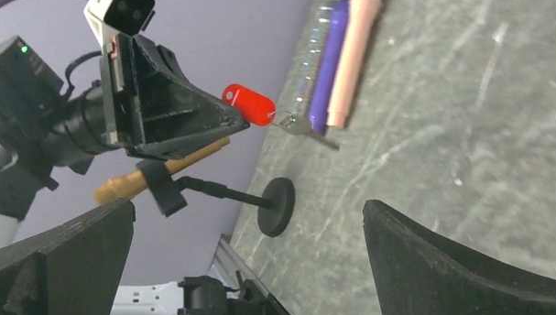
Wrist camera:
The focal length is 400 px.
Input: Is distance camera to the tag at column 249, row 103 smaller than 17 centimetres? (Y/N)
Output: N
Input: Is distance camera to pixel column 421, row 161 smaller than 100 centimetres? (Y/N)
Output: Y
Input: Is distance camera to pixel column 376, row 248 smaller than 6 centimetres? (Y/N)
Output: N
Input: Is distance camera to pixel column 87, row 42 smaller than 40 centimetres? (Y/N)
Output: N
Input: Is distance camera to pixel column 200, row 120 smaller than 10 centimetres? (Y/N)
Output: N
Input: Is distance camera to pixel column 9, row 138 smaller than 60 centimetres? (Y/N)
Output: Y
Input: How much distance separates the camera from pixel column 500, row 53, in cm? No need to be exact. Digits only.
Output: 42
